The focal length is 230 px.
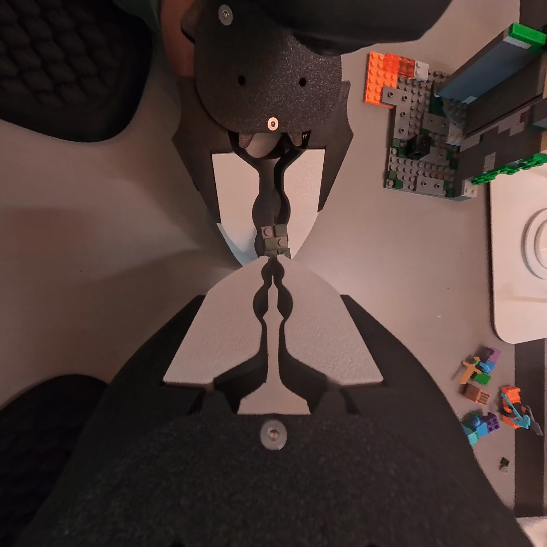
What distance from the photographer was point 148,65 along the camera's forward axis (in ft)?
0.623

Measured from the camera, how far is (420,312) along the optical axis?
252mm

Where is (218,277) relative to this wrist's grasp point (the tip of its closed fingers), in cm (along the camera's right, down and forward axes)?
(-5.0, 1.3, 6.6)

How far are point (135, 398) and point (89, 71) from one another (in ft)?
0.762

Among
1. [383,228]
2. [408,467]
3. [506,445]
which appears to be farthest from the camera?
[506,445]

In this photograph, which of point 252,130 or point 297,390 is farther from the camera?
point 252,130

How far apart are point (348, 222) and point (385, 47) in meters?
0.180

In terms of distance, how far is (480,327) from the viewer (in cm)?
26.7

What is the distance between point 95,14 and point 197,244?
0.178 metres

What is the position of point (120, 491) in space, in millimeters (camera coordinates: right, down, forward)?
(-28, 40, 42)

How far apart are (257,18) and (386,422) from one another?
151 millimetres

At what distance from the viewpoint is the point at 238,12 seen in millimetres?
93

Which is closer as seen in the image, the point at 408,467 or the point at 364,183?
the point at 408,467

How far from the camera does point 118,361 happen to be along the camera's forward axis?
19.7 cm

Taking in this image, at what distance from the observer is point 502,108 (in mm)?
209

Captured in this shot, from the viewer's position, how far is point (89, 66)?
0.551 feet

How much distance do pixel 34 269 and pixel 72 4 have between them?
7.69 inches

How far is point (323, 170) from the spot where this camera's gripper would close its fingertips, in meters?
0.064

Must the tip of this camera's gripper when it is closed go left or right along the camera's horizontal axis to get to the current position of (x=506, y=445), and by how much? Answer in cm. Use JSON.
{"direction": "right", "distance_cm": 28.6}

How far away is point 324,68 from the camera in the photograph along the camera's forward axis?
0.365 ft

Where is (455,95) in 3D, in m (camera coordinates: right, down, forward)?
(0.184, -0.180, 0.232)

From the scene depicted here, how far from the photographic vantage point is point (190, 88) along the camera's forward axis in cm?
10.6

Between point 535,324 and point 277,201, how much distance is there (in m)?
0.344

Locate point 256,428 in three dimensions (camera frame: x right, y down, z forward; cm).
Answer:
(-0.4, 3.4, 5.1)

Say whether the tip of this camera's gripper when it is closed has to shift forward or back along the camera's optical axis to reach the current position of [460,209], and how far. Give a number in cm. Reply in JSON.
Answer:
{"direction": "forward", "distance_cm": 11.2}

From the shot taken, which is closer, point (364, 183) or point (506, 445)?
point (364, 183)

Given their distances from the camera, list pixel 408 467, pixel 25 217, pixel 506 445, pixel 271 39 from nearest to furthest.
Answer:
pixel 408 467
pixel 271 39
pixel 25 217
pixel 506 445
